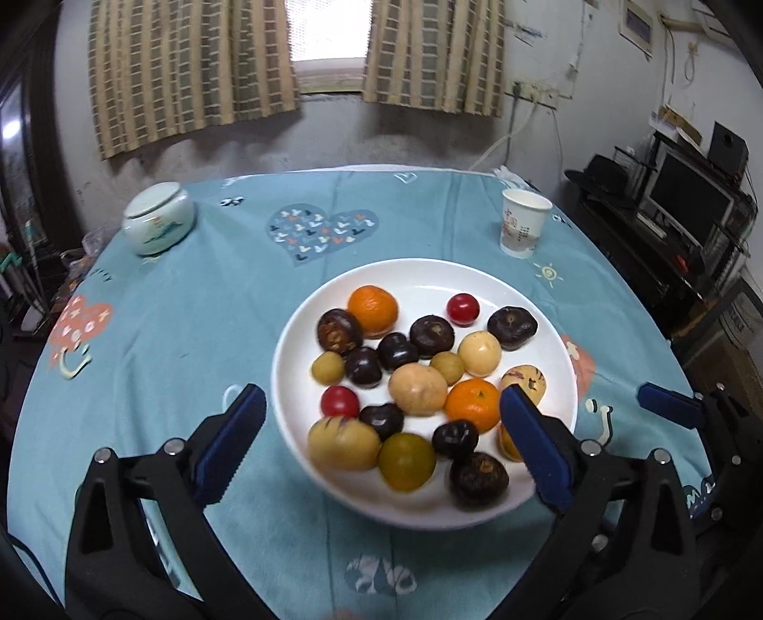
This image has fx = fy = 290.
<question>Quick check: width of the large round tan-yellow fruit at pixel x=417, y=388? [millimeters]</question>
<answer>My estimate is 44 millimeters.</answer>
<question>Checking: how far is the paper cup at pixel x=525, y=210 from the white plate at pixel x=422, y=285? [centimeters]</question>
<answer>My estimate is 17.3 centimeters.</answer>
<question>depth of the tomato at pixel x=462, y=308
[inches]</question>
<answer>The depth is 10.8 inches.</answer>
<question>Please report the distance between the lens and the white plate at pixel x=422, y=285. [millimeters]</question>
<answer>Around 309 millimeters.</answer>
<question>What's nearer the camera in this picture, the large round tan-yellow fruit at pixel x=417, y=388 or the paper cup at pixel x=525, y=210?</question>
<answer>Pretty sure it's the large round tan-yellow fruit.</answer>
